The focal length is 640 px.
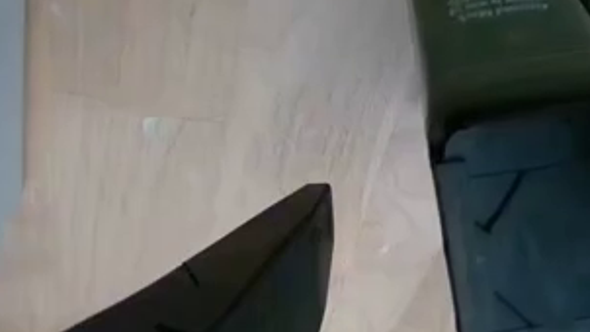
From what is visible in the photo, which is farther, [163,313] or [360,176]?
[360,176]

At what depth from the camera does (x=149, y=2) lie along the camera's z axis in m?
0.167

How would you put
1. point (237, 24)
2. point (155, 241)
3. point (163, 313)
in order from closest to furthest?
point (163, 313) < point (237, 24) < point (155, 241)

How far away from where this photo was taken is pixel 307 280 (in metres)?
0.091

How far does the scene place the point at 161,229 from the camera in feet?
0.715

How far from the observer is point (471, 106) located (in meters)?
0.084

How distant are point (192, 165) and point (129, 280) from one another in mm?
58

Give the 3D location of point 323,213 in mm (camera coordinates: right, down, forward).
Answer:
(5, 7, 97)

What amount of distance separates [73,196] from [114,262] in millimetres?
30

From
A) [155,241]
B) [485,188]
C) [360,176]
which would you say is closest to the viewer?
[485,188]

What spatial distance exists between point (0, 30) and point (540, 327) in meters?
0.135

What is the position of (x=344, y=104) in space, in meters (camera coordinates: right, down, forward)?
(0.014, -0.017, 0.181)

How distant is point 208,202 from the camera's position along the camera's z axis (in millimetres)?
209

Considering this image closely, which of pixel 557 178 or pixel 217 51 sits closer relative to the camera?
pixel 557 178

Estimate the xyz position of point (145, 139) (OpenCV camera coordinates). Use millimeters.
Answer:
(-42, -8, 195)

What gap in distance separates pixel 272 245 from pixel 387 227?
5.25 inches

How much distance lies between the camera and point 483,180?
0.088 metres

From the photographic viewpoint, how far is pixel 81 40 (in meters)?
0.175

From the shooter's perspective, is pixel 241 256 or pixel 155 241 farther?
pixel 155 241

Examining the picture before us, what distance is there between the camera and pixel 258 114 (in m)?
0.186

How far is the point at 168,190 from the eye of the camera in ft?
0.679

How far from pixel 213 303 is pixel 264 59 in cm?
11.3

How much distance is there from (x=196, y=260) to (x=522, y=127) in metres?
0.044
